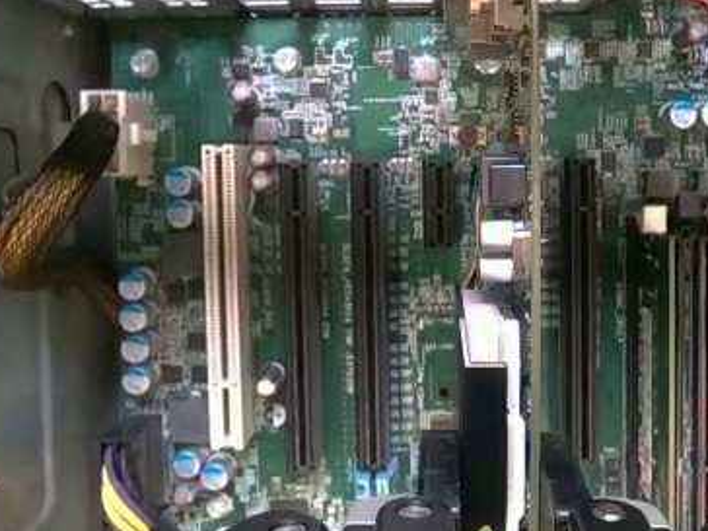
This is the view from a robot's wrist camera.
- Could you tell me how far apart the card at pixel (493, 409) and point (67, 294) really are? Reply in plain English.
- Measured in 3D, the distance from the card at pixel (493, 409) to point (67, 294) is 12.9 cm.
- Find out if the card at pixel (493, 409) is farther than 30 cm from the camera
Yes or no?
- No
- More than 40 cm between the camera and point (290, 8)? Yes or no?
- No
- Looking at this photo, what's the depth of point (640, 117)? Reply in plain English.
- The image puts point (640, 117) at a depth of 21.5 cm.
